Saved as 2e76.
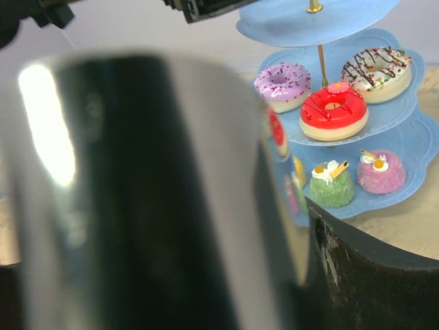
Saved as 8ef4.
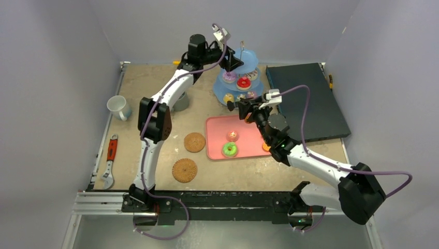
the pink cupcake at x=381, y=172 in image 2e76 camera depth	333 mm
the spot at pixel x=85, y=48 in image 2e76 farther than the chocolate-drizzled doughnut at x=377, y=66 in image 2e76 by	482 mm
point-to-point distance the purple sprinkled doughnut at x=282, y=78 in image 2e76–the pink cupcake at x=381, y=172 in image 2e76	158 mm
